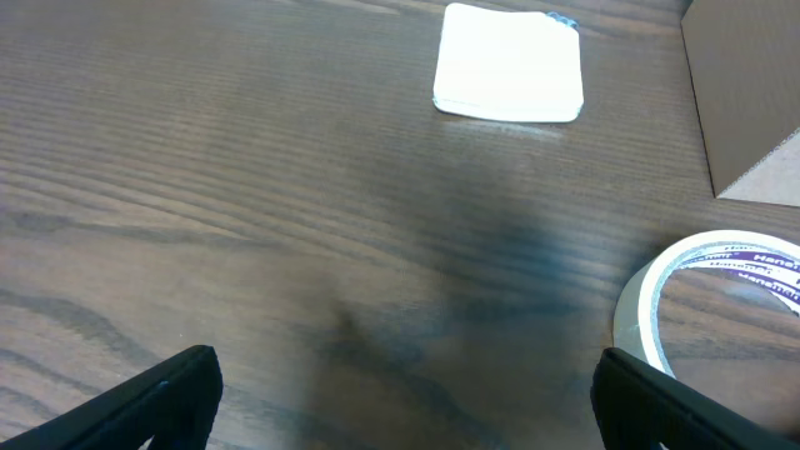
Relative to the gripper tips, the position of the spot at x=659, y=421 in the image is lower.
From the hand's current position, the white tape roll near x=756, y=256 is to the right.
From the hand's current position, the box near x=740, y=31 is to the right.
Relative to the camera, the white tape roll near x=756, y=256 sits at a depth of 16.4 centimetres.
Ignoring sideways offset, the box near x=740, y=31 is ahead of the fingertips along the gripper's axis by 14.4 centimetres.
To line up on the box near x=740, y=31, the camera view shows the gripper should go up.
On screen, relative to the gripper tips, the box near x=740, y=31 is higher.
